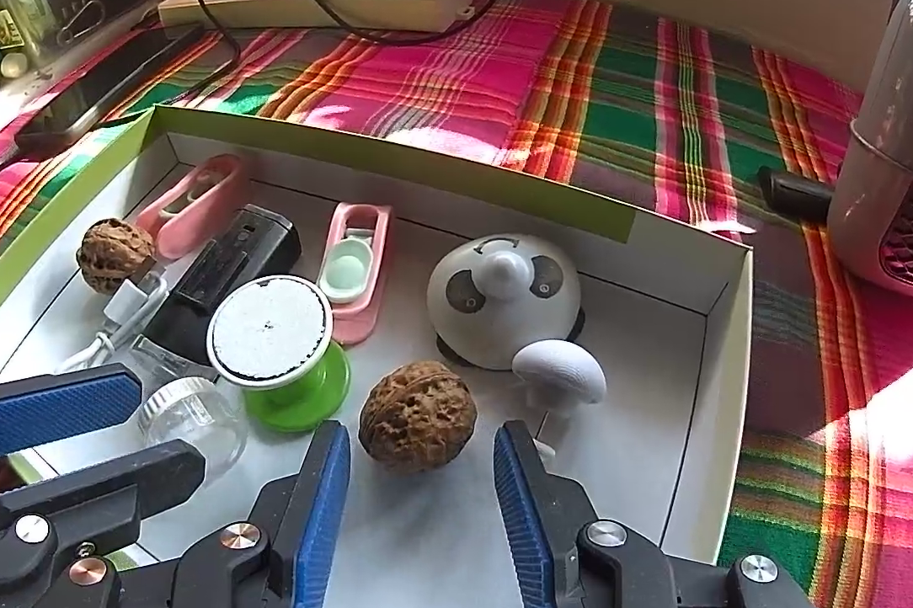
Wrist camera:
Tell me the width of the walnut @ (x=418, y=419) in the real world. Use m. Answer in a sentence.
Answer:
The estimated width of the walnut @ (x=418, y=419) is 0.026 m.
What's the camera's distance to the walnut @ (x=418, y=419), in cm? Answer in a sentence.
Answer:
In camera coordinates, the walnut @ (x=418, y=419) has a depth of 11.9 cm.
